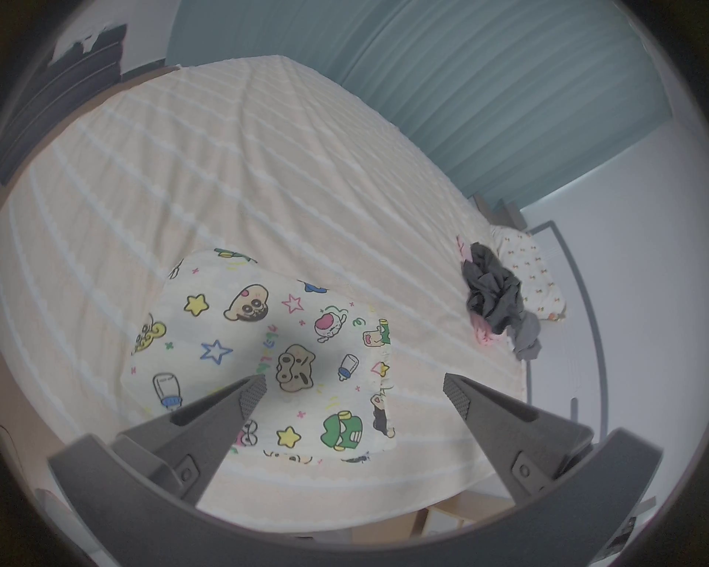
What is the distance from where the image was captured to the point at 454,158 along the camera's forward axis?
1147 millimetres

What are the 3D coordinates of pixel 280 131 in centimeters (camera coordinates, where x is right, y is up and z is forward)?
(-17.1, 35.5, 35.7)

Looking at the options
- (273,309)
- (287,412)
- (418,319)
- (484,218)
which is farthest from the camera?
(484,218)

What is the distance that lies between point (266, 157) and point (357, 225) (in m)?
0.228

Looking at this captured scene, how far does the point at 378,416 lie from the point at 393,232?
1.245 ft

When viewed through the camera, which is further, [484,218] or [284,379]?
[484,218]

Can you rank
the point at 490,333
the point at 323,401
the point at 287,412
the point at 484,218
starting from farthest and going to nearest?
the point at 484,218
the point at 490,333
the point at 323,401
the point at 287,412

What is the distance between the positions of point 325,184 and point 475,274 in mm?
529

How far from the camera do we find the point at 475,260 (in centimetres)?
67.8

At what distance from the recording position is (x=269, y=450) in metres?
0.135

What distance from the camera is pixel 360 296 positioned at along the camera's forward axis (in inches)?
12.77

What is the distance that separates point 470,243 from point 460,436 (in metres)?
0.729

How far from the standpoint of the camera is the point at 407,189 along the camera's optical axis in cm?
59.0

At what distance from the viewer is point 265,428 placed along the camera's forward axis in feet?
0.466

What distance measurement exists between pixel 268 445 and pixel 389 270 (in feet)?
1.132

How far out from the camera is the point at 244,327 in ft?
0.573

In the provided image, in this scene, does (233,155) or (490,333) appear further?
(490,333)

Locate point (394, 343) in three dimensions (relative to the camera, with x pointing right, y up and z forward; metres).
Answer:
(0.072, -0.107, 0.326)

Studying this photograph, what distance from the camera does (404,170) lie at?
64.0 cm

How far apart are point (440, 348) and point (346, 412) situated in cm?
29.5

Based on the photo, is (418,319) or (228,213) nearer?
(228,213)

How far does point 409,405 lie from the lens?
0.990 feet

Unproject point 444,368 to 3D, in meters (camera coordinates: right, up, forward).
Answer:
(0.202, -0.190, 0.384)
